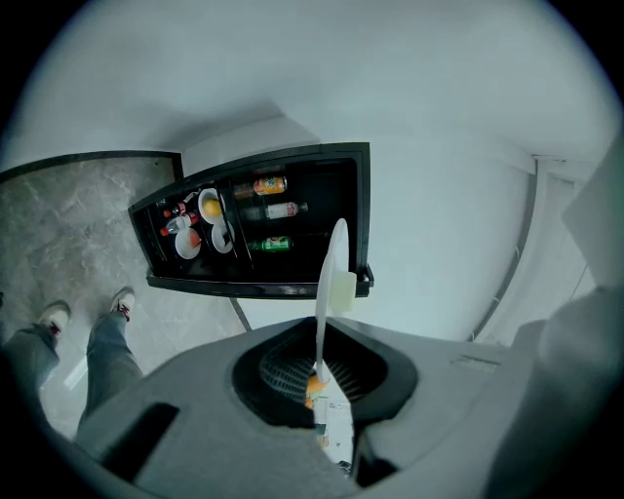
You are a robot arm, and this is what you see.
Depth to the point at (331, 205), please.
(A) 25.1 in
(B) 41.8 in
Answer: A
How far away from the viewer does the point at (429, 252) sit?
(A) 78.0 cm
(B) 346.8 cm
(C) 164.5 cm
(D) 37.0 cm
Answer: A
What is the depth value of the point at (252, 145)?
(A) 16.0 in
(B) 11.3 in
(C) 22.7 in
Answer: C
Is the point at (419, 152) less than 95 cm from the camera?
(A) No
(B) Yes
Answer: B
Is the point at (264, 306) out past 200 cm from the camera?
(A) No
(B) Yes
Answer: A
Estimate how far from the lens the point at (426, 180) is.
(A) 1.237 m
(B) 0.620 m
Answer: B
